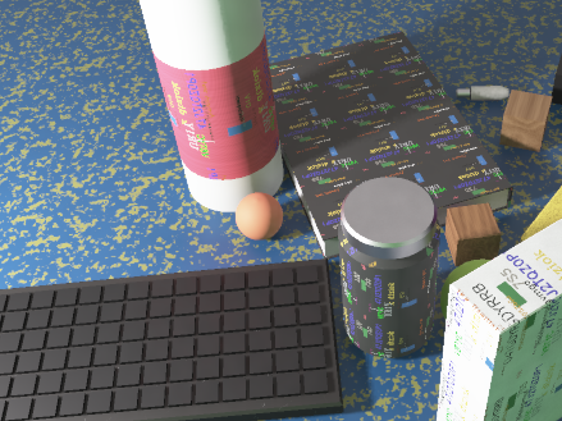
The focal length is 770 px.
Operator: Check the photo: how much farther is the cube near (525, 120) than the box near (528, 337)? Roughly is fine.
Robot: ~276mm
Operator: Find the distance between the cube near (525, 120) and the box near (528, 337). Roughly is fine.
Robot: ~323mm
Operator: I'd like the distance from the camera to the book near (375, 132). Roughly is fine.
Robot: ~693mm
Operator: From the camera, how far is the spot at (315, 206)? Roughly is fine.
Robot: ~638mm
Operator: Is it the case that the spot at (414, 287) is closer to the camera than the spot at (292, 306)?
Robot: Yes
Operator: From the camera, how far is the spot at (240, 19)? Roughly is fine.
Robot: ~548mm
Operator: Quick check: how far is the book near (375, 132) from the spot at (19, 396)? Roughly is fine.
Robot: ~365mm
